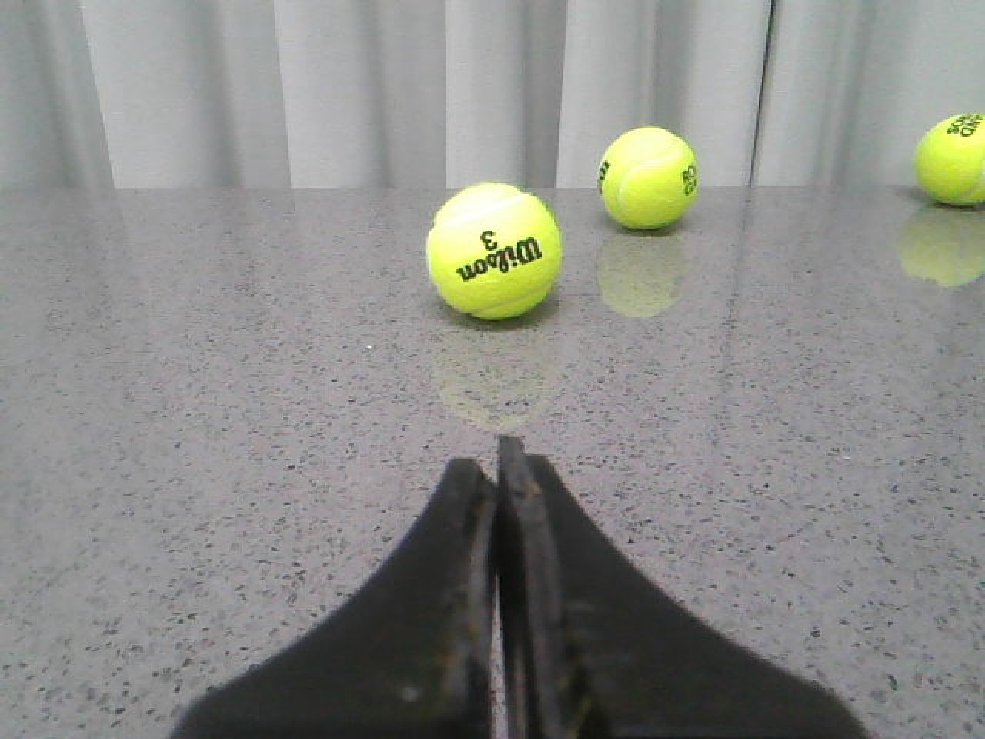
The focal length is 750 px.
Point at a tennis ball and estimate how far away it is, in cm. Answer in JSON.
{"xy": [494, 239], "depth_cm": 35.4}
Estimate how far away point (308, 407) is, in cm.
31.5
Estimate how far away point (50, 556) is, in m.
0.236
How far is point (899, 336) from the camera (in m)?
0.358
